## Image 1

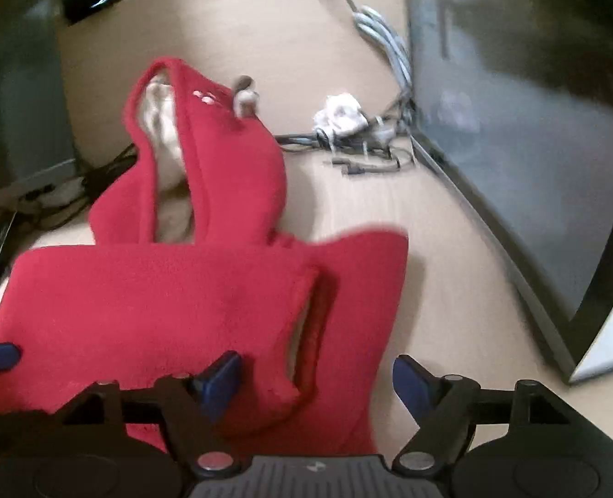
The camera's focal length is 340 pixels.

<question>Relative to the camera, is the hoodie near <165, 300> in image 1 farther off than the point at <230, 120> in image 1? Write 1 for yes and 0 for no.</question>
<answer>0</answer>
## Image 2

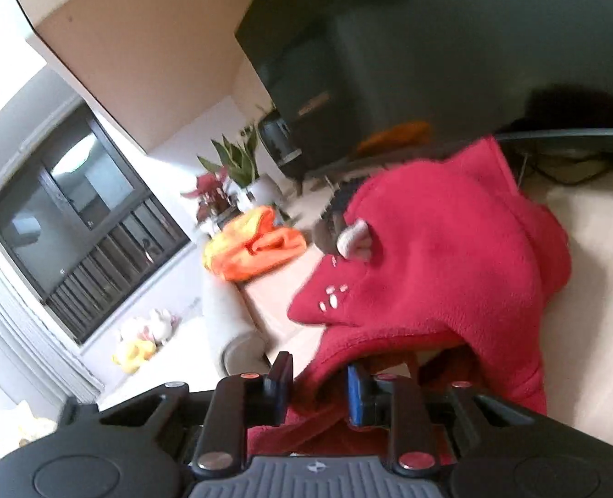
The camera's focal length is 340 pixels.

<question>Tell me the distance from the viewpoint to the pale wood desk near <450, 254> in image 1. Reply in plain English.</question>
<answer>The pale wood desk near <450, 254> in image 1 sits 8.1 inches from the camera.</answer>
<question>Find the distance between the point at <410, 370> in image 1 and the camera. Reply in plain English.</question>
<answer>The depth of the point at <410, 370> in image 1 is 4.2 inches.</answer>
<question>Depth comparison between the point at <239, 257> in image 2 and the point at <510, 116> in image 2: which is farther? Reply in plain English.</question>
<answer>Between the point at <239, 257> in image 2 and the point at <510, 116> in image 2, the more distant from the lens is the point at <239, 257> in image 2.</answer>
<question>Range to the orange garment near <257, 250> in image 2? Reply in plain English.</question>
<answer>In camera coordinates, the orange garment near <257, 250> in image 2 has a depth of 28.2 inches.</answer>
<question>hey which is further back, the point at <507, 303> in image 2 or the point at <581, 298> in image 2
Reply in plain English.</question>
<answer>Measured from the camera, the farther of the point at <507, 303> in image 2 and the point at <581, 298> in image 2 is the point at <581, 298> in image 2.</answer>
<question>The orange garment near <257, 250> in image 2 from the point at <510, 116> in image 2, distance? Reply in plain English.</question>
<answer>Between the orange garment near <257, 250> in image 2 and the point at <510, 116> in image 2, the distance is 21.3 inches.</answer>
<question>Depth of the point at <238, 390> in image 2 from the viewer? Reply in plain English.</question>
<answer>Along the camera's viewing axis, the point at <238, 390> in image 2 is 3.5 inches out.</answer>
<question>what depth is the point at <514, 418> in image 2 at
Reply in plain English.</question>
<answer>The camera is separated from the point at <514, 418> in image 2 by 2.7 inches.</answer>
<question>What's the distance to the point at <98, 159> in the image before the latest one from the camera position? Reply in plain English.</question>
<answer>The range from the camera to the point at <98, 159> in the image before the latest one is 17.5 inches.</answer>
